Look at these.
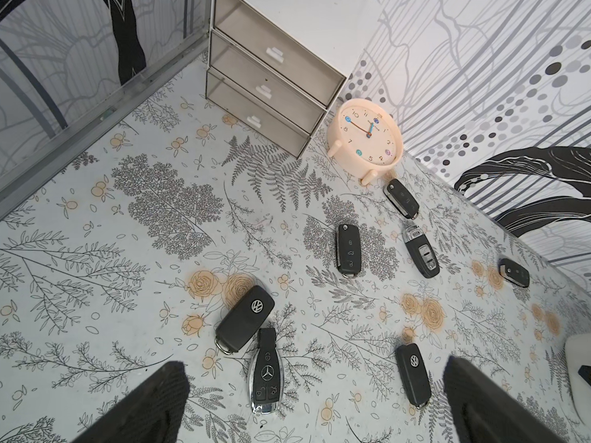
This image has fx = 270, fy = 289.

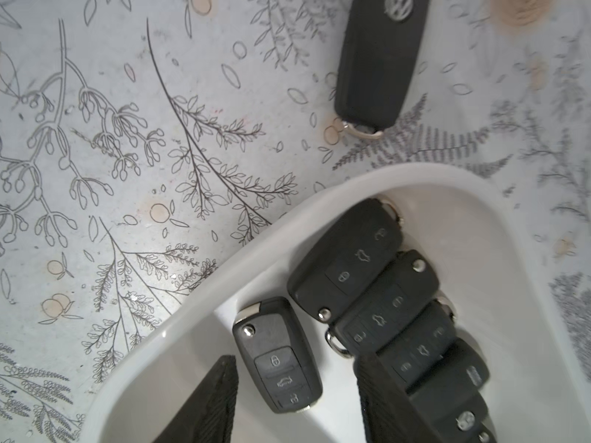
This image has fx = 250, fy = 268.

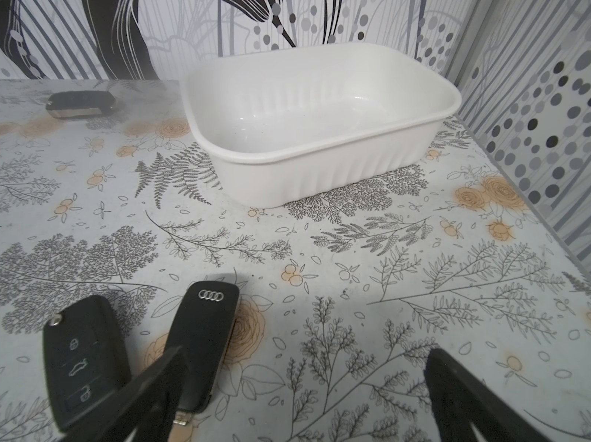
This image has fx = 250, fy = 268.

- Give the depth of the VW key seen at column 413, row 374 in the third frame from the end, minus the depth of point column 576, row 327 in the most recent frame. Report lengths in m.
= 0.164
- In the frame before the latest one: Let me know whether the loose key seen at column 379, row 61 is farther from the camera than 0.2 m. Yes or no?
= no
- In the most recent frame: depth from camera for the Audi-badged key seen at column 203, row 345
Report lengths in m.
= 0.141
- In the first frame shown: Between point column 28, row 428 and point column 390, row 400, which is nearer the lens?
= point column 28, row 428
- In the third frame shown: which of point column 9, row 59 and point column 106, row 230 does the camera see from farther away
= point column 9, row 59
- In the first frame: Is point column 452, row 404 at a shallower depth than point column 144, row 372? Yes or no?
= yes
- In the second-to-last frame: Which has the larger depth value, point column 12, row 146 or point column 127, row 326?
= point column 127, row 326
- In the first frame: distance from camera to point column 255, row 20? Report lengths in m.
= 0.277
